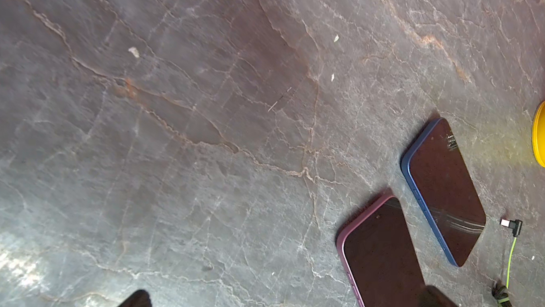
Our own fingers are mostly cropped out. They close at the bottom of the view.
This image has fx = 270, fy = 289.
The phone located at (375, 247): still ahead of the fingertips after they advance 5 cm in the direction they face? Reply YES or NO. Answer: YES.
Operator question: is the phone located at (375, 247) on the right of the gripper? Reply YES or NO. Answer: YES.
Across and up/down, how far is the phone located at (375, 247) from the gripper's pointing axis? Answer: Right 7.5 cm, down 8.4 cm.
